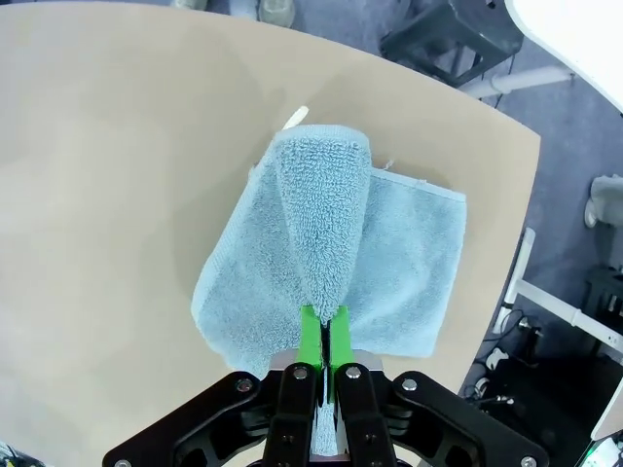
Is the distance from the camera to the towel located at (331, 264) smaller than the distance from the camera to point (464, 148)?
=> yes
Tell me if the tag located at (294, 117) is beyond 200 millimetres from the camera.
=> yes
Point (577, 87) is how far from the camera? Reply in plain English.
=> 1282 millimetres, roughly.
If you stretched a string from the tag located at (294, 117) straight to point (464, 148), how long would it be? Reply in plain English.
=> approx 174 millimetres
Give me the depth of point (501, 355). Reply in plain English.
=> I'd estimate 1437 millimetres.
